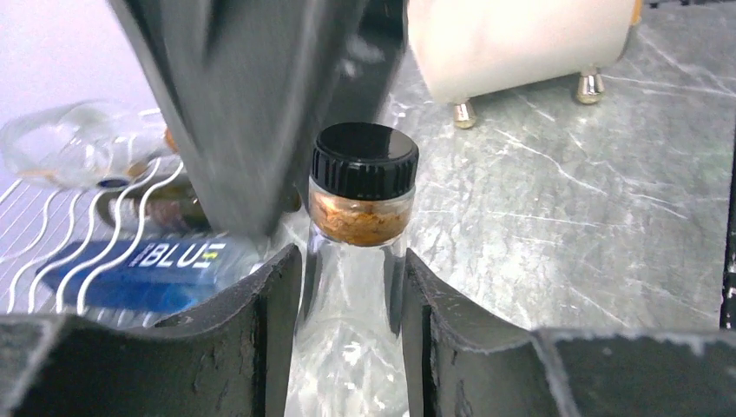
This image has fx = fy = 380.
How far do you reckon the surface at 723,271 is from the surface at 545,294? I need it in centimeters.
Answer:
11 centimeters
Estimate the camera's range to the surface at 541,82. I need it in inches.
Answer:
17 inches
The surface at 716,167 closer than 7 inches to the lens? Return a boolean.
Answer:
false
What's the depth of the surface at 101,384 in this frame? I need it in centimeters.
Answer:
4 centimeters
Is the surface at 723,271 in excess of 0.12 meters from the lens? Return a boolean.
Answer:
true
